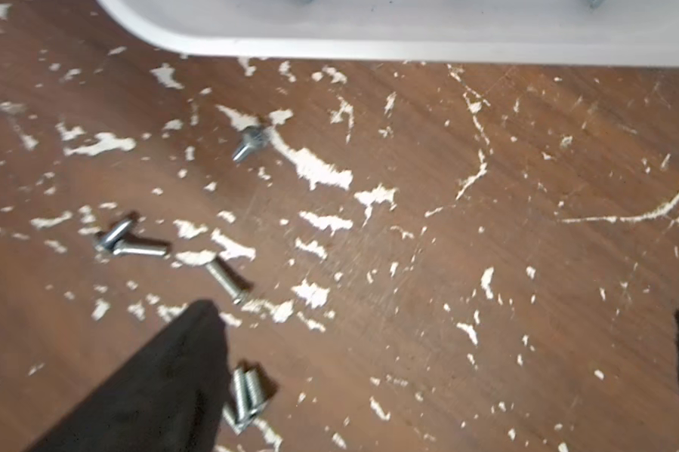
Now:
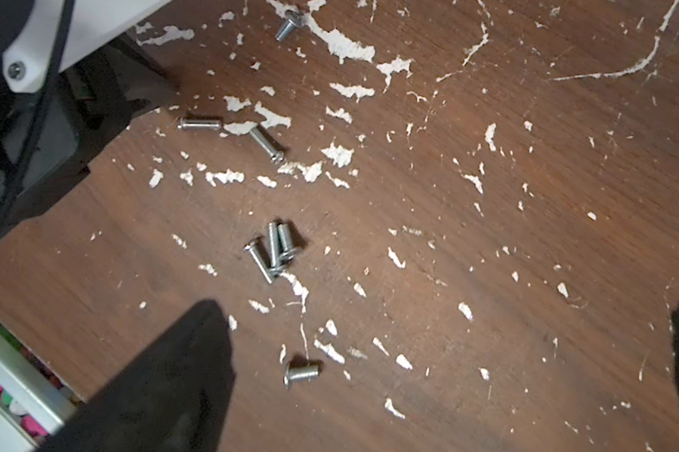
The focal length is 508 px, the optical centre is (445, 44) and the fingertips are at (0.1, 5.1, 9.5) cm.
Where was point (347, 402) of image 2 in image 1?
out of view
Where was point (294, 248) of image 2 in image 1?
[264, 395]
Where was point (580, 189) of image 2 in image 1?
[587, 345]
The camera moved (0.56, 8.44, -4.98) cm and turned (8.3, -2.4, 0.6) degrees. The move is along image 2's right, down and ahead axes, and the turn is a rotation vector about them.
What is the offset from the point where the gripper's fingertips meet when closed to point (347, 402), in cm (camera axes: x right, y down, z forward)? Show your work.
Same point in image 1: out of view, so can't triangulate
Depth by eye ≈ 24.8 cm
Right of the camera ≈ -4.8 cm
Down from the camera ≈ 16.3 cm
From the fingertips = (right, down, depth) − fingertips = (-4.8, 16.3, 24.8) − (0.1, 5.1, 9.5) = (-4.9, 11.2, 15.3) cm
Between the fingers? no
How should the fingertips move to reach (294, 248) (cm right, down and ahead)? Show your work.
Same point in image 1: (264, 395)
Lens distortion: small
Without the rotation = (264, 395) rotated by (-8.3, 2.4, -0.6) degrees = (272, 512)
Shift in y = 512 − 248 = 264 px
Pixels from centre = 512 − 44 = 468 px
Depth = (focal length × move down − pixels from centre × move ahead) ÷ shift = (508 × 8.44 − 468 × (-4.98)) ÷ 264 = (4287.52 − (-2330.64)) ÷ 264 = 6618.16 ÷ 264 = 25.1 cm
Right of the camera ≈ -7.4 cm
Down from the camera ≈ 9.4 cm
From the fingertips = (right, down, depth) − fingertips = (-7.4, 9.4, 25.1) − (0.1, 5.1, 9.5) = (-7.5, 4.3, 15.6) cm
Between the fingers? no
